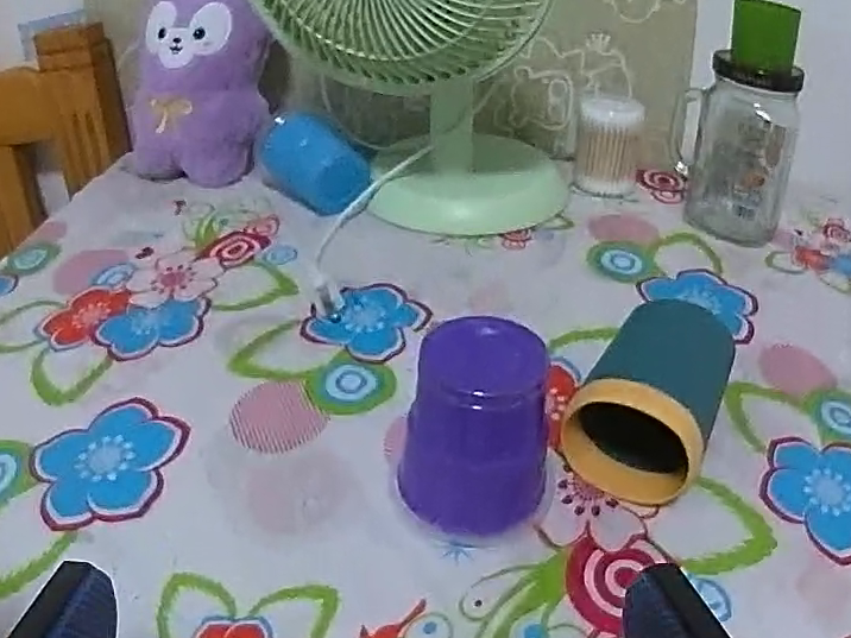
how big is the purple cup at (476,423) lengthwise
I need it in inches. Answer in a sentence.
The estimate for the length of the purple cup at (476,423) is 3.7 in.
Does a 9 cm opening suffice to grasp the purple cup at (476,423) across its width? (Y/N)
Y
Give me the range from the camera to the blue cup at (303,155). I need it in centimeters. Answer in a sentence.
From the lens, the blue cup at (303,155) is about 55.0 cm away.
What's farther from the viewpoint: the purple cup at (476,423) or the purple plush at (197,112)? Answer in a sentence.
Of the purple cup at (476,423) and the purple plush at (197,112), the one farther from the camera is the purple plush.
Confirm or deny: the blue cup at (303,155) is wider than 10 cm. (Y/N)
N
